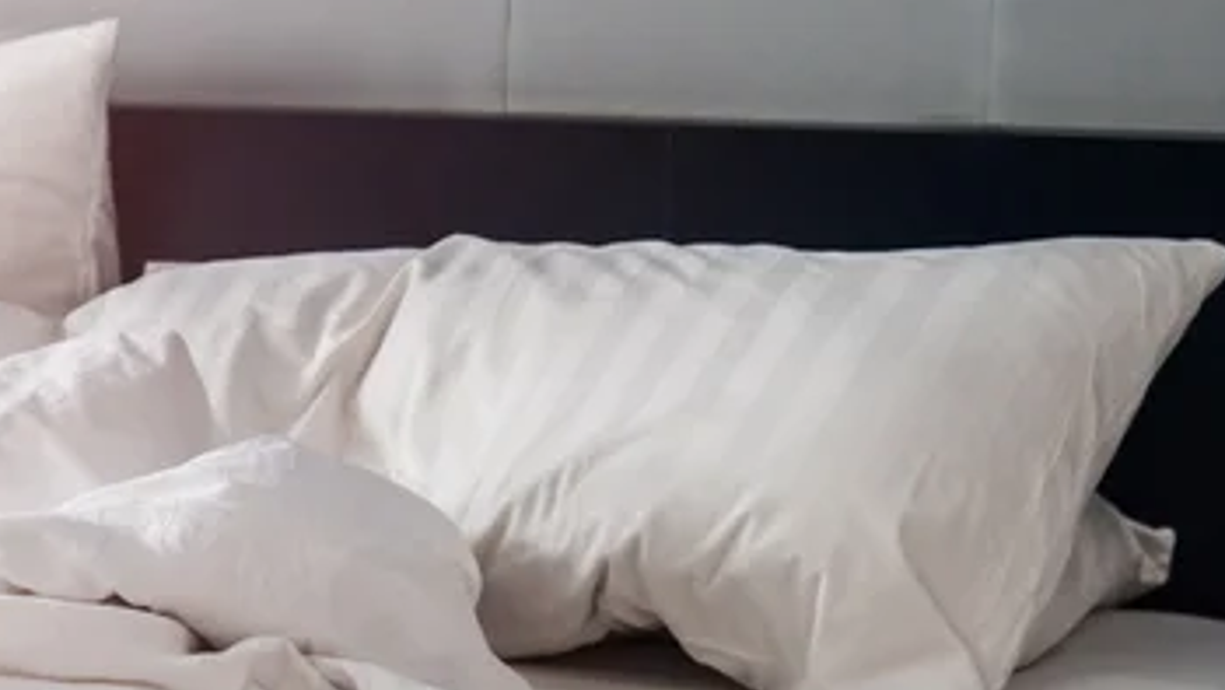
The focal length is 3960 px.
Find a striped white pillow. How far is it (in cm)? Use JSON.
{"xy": [778, 450], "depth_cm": 278.0}
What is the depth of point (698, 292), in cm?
289.8
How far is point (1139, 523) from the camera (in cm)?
307.8
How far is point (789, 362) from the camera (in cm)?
281.5
